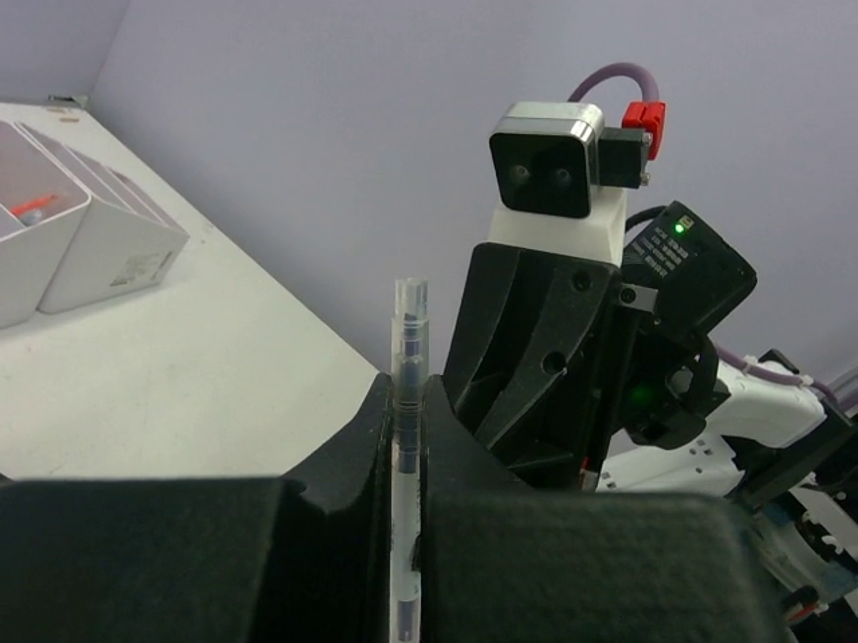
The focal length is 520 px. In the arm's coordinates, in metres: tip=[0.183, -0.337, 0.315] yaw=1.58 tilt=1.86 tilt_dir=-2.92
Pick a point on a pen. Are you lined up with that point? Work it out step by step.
Pen: pixel (408, 328)
Going straight down, the gripper lands: below the image
Offset right in the image: about -0.016 m
Offset up in the image: about -0.004 m
Image right, in the arm's axes = (cos(yaw), sin(yaw)) = (cos(1.58), sin(1.58)) = (-0.009, 1.000)
Image up, in the arm's axes = (-sin(yaw), cos(yaw)) = (-1.000, -0.009)
Move = offset right * image right + offset up * image up = -0.016 * (-0.009, 1.000) + (-0.004) * (-1.000, -0.009) = (0.004, -0.016) m
Target = tip + move = (0.183, -0.337) + (0.004, -0.016) = (0.187, -0.353) m
Distance to move = sqrt(0.004^2 + (-0.016)^2) = 0.016 m
Lined up (within 0.02 m)? 0.016 < 0.02, so yes
